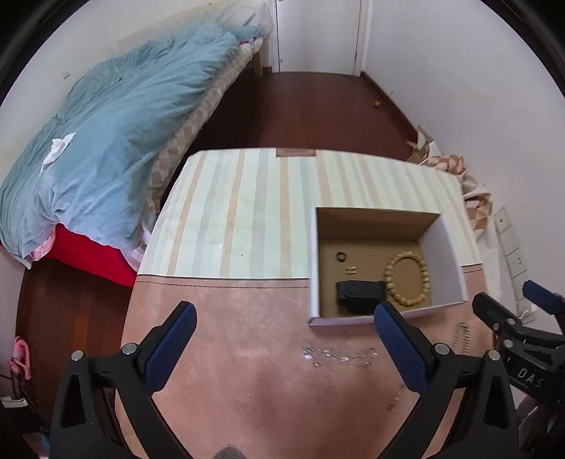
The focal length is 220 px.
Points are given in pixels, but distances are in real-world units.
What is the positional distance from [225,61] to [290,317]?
0.957 m

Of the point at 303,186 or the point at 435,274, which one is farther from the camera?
the point at 303,186

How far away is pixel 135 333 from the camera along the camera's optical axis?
0.756ft

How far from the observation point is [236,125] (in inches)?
48.23

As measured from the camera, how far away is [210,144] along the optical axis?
3.707 feet

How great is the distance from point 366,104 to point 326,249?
5.437 ft

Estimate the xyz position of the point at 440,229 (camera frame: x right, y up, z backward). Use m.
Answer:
(0.204, 0.014, -0.229)

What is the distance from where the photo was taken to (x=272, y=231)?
305 millimetres

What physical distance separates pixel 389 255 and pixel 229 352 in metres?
0.246

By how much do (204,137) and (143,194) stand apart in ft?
3.338

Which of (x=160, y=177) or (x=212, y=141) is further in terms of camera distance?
(x=212, y=141)

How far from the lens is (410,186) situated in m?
0.345

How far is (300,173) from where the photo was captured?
0.360 m

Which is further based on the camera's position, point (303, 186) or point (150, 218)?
point (150, 218)

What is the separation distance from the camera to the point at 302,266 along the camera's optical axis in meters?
0.279

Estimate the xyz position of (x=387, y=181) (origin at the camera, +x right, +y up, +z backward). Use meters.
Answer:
(0.187, 0.105, -0.350)

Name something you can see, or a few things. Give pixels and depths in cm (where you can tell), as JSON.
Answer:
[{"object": "thin silver chain", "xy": [335, 357]}, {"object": "blue duvet", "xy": [117, 141], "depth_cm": 26.1}, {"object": "open cardboard box", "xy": [459, 268], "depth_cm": 19.1}, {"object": "small dark ring", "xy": [342, 257]}, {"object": "wooden bead bracelet", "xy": [408, 279]}, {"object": "black band", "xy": [358, 293]}]

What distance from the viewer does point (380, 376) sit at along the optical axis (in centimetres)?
20.3
